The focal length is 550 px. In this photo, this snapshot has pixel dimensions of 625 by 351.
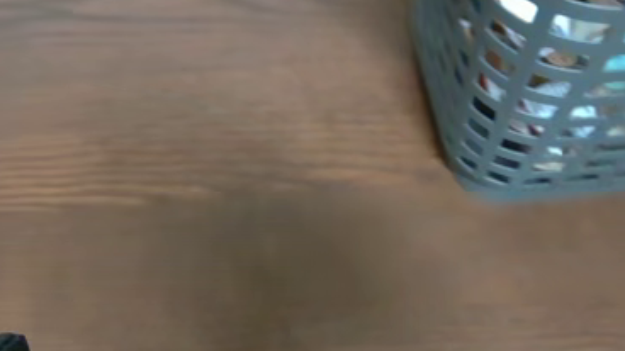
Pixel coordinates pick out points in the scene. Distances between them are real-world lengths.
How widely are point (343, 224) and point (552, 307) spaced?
165 millimetres

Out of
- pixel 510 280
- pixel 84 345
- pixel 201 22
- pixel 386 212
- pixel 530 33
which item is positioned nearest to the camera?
pixel 530 33

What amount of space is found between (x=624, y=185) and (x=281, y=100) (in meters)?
0.298

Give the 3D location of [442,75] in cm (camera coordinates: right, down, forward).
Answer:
(9.9, -7.7, 42.5)

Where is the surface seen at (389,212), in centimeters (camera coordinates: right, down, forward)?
(6.2, 3.0, 45.2)

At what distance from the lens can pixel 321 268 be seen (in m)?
0.424

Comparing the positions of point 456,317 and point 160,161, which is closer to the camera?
point 456,317

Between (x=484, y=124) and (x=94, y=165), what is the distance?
0.324 meters

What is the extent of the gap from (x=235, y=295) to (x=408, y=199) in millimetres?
161

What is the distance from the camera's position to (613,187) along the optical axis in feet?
1.468

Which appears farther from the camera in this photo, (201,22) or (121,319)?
(201,22)

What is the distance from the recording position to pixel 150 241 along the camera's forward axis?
0.436 m

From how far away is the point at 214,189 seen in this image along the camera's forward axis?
0.463 m

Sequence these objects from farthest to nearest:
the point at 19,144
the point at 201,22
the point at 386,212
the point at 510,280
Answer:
the point at 201,22 > the point at 19,144 > the point at 386,212 > the point at 510,280

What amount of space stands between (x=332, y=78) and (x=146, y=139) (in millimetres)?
182

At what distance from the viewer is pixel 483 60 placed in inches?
12.89

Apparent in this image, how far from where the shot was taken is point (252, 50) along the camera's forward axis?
1.807 ft

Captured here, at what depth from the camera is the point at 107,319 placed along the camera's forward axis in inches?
15.78

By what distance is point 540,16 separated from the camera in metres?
0.268

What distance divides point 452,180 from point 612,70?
18.7 centimetres

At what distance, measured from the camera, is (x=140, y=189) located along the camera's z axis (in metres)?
0.463

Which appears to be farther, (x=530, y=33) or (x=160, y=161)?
(x=160, y=161)

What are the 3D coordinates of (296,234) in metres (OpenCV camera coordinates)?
(-0.013, 0.047, 0.440)
